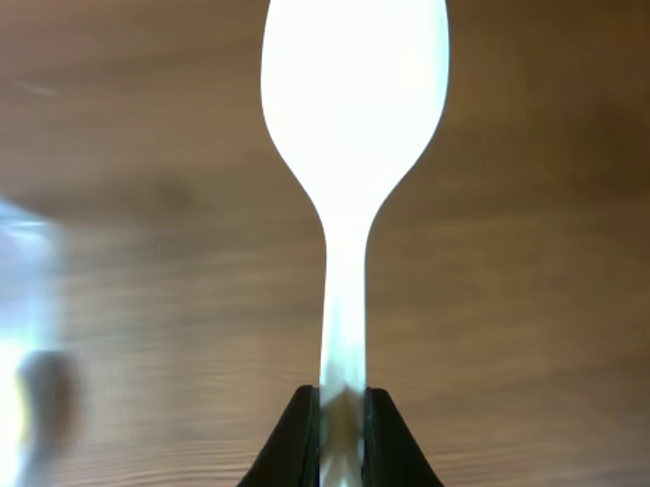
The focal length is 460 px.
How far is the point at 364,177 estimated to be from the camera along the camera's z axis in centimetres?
10.2

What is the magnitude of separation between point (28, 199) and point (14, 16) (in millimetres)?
129

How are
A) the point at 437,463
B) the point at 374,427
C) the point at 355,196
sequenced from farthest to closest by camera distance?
the point at 437,463 → the point at 355,196 → the point at 374,427

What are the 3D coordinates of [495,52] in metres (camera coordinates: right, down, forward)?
(0.099, -0.112, 0.260)

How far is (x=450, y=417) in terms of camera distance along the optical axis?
224 mm

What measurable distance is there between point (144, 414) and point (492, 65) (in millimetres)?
273

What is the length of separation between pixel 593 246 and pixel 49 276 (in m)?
0.300

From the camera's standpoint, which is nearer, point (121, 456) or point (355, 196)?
point (355, 196)

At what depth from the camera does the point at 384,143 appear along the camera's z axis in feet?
0.335

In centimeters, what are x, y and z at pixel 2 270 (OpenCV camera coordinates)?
(-18.6, 1.6, 26.7)

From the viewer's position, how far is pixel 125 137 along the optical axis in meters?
0.276

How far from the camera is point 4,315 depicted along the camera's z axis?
0.262 meters

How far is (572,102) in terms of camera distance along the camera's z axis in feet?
0.816

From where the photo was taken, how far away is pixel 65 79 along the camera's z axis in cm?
28.9

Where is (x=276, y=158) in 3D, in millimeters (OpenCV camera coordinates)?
(-27, -49, 262)

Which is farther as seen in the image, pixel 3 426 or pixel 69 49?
pixel 69 49

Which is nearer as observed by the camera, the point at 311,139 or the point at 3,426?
the point at 311,139

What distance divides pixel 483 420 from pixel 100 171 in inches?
10.02

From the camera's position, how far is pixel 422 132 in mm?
101

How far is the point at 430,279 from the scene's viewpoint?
0.239 metres

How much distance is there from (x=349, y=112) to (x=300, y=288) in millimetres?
153

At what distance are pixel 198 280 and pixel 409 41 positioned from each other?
187 mm

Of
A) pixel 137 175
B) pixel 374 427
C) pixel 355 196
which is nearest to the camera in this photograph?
pixel 374 427
